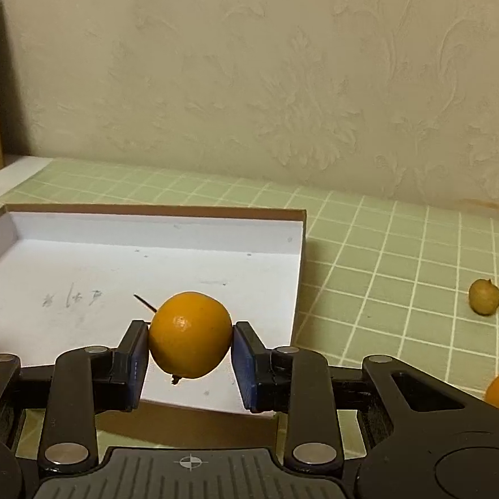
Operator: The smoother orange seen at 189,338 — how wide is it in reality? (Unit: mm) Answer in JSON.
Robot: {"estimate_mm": 29}
